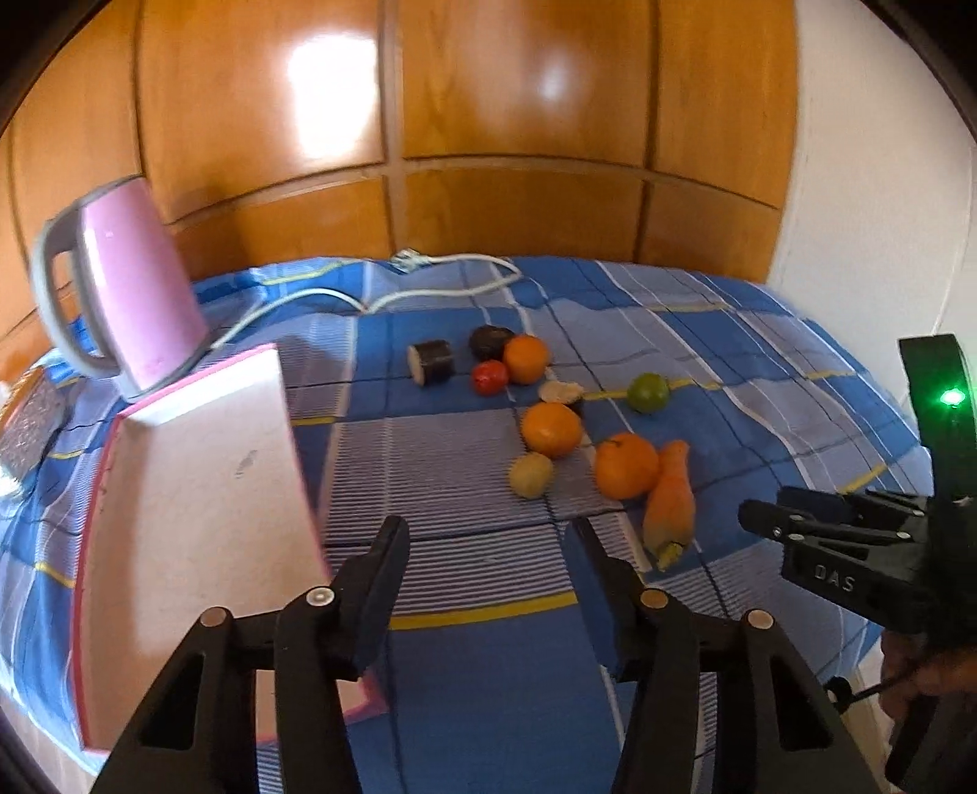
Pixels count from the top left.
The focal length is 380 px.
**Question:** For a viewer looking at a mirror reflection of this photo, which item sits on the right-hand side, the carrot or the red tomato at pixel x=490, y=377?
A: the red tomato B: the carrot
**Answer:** A

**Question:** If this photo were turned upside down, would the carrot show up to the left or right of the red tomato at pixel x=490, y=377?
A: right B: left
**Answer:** B

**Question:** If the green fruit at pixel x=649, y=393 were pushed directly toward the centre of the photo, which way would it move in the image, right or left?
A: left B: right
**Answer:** A

